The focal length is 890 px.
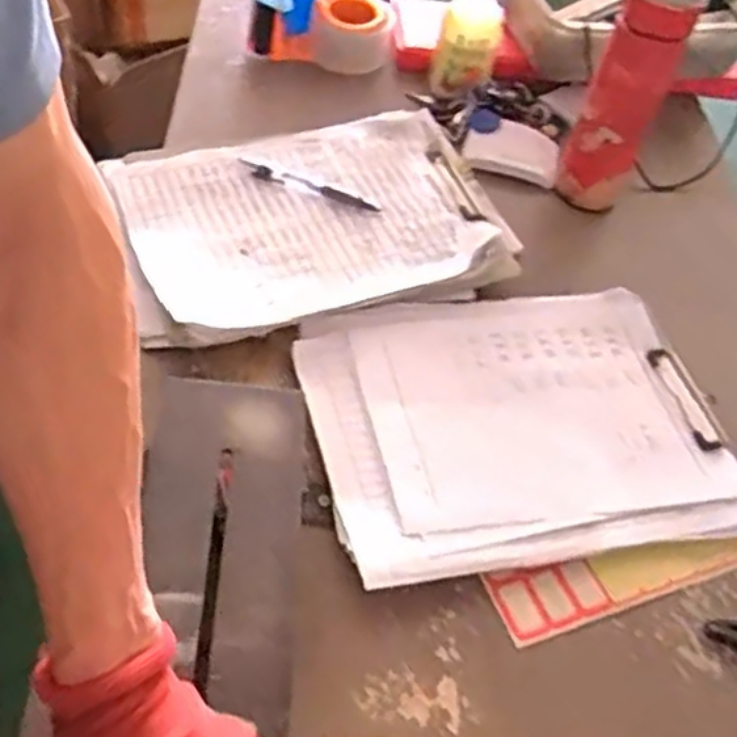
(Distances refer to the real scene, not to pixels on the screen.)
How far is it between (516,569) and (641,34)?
0.437 m

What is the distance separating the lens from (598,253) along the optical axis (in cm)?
89.7

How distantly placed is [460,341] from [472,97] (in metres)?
0.324

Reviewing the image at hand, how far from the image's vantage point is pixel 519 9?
0.952m

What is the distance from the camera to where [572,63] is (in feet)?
2.988

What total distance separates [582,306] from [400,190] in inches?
7.36

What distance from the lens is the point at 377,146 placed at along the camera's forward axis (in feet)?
2.718

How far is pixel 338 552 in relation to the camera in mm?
612

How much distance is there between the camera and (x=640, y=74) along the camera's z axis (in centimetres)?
74.6

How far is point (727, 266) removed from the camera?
34.20 inches

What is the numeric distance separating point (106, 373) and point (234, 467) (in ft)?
0.698

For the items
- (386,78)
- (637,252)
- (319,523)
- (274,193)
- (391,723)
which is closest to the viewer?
(391,723)

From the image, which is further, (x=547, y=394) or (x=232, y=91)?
(x=232, y=91)

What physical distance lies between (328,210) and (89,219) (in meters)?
0.429

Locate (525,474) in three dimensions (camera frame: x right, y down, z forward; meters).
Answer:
(0.108, 0.070, 0.650)

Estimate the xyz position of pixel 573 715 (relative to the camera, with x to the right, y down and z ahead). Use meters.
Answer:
(0.120, 0.201, 0.579)

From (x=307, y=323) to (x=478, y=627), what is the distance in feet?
0.823

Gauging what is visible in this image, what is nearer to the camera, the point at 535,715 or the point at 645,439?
the point at 535,715

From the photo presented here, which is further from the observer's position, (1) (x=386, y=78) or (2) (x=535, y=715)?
(1) (x=386, y=78)

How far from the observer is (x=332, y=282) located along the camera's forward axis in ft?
2.381

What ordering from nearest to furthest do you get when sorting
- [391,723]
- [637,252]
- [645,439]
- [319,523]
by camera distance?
[391,723], [319,523], [645,439], [637,252]

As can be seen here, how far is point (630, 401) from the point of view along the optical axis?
713 mm

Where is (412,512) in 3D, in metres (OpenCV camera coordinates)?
(0.028, 0.094, 0.630)
